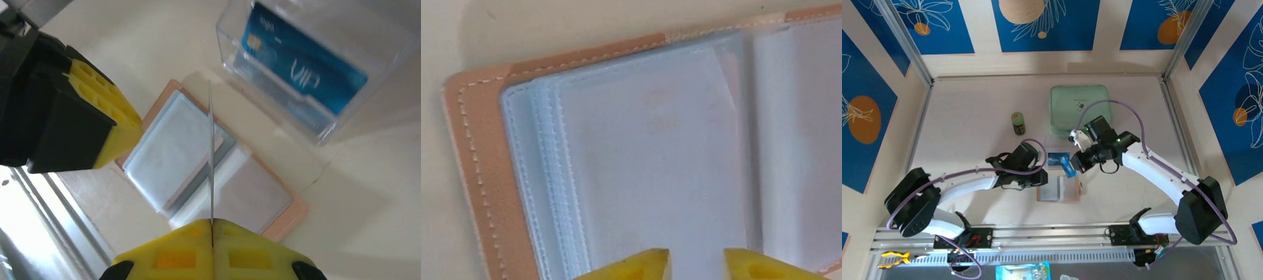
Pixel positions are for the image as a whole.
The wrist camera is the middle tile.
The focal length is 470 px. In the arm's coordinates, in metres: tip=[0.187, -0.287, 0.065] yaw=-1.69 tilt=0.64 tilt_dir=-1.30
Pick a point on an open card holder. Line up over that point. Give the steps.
Open card holder: pixel (821, 133)
Spot straight below the gripper: (614, 205)
Error right in the picture ~ 0.078 m
Error up in the picture ~ 0.006 m
Picture right, in the arm's axes = (cos(yaw), sin(yaw)) = (cos(-1.69), sin(-1.69)) = (-0.119, -0.993)
Picture up, in the arm's axes = (-sin(yaw), cos(yaw)) = (0.993, -0.119)
Move = error right * picture right + error up * picture up = 0.078 * (-0.119, -0.993) + 0.006 * (0.993, -0.119) = (-0.003, -0.078) m
New position = tip + move = (0.187, -0.287) + (-0.003, -0.078) = (0.184, -0.365) m
Distance to move = sqrt((-0.003)**2 + (-0.078)**2) = 0.078 m
Lined up already (within 0.02 m)? 0.078 >= 0.02, so no
